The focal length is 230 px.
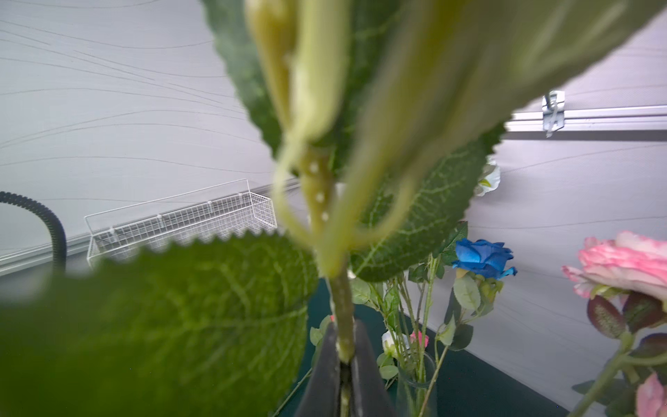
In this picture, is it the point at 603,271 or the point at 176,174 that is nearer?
the point at 603,271

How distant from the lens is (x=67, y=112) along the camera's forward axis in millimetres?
513

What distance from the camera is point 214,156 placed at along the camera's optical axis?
29.03 inches

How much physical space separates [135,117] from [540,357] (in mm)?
1116

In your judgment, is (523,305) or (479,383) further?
(479,383)

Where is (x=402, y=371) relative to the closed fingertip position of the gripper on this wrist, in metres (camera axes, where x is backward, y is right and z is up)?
(-0.330, 0.111, -0.234)

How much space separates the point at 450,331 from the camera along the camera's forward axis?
302 millimetres

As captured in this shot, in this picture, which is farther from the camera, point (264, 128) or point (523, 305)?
point (523, 305)

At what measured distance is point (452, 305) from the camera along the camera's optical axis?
1.025ft

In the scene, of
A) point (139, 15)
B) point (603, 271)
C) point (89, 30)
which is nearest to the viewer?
point (603, 271)

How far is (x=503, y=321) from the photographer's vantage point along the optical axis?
577mm

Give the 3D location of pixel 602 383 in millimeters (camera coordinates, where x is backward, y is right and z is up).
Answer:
(-162, 183, -117)

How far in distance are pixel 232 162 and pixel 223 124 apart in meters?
0.11

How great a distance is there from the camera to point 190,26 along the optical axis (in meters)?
0.65

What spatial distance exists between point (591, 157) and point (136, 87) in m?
0.99

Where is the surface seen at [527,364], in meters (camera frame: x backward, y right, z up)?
(-0.554, 0.444, -0.356)

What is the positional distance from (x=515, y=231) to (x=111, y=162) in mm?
962

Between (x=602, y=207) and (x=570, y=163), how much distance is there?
0.09 metres

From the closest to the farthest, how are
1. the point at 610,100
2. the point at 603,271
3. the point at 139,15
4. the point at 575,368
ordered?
the point at 603,271
the point at 610,100
the point at 575,368
the point at 139,15

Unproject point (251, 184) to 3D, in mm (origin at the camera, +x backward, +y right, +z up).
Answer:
(-833, -318, 66)

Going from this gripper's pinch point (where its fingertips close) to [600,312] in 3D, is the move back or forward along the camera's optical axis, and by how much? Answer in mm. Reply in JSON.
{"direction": "forward", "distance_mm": 66}

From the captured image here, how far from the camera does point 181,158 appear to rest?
0.67 metres

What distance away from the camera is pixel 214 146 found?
0.73 m

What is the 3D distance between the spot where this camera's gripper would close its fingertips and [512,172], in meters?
0.56

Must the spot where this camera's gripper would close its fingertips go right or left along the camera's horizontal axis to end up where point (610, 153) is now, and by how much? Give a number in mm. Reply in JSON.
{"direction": "right", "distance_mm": 454}

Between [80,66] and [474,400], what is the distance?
1.14 m

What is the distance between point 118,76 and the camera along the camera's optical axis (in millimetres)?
562
